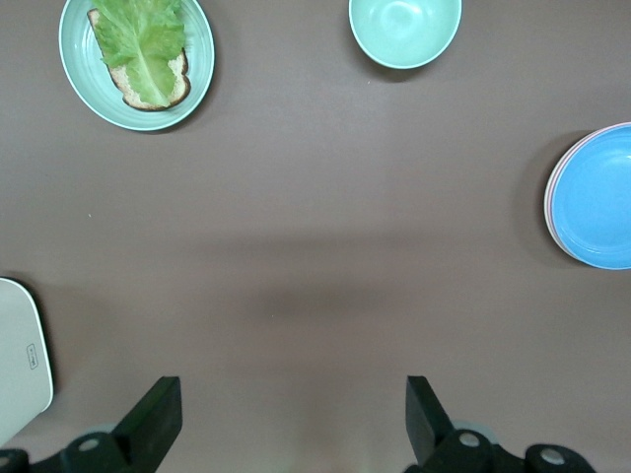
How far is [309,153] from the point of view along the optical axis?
536mm

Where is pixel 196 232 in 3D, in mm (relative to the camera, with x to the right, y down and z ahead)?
(-179, -13, 562)

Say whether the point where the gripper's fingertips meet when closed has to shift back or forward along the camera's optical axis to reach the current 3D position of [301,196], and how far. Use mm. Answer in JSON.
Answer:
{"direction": "forward", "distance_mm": 384}

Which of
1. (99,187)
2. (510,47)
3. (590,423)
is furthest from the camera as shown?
(590,423)

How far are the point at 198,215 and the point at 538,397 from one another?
60.9 cm

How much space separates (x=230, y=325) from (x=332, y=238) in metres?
0.210

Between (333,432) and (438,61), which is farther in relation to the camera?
(333,432)

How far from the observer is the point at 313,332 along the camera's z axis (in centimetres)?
59.3

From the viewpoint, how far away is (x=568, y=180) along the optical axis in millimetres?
529

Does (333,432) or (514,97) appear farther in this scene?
(333,432)

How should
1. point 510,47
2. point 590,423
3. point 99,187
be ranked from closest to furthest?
1. point 510,47
2. point 99,187
3. point 590,423

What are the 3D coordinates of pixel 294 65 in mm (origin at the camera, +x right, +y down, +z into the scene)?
(-33, -236, 513)

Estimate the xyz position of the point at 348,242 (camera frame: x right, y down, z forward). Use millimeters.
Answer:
(44, 3, 562)

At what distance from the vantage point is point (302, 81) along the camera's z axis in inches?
20.36

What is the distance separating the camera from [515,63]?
510 millimetres

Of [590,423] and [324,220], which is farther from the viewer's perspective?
[590,423]

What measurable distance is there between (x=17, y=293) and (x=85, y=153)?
0.755 feet

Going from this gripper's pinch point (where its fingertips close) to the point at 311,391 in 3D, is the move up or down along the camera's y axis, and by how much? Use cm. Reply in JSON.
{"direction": "down", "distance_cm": 18.2}

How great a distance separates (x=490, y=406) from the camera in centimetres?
61.7

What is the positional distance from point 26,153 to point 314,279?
0.450m

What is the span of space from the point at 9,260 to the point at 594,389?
3.068 ft

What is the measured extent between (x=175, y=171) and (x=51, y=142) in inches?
7.08

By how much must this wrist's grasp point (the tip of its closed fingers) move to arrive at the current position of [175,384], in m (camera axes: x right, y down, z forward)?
(-0.044, -0.007, -0.019)

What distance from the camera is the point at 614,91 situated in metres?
0.516

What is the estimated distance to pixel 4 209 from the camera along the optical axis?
1.827ft

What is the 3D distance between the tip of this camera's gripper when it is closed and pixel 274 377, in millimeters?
477

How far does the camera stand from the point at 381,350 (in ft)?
1.961
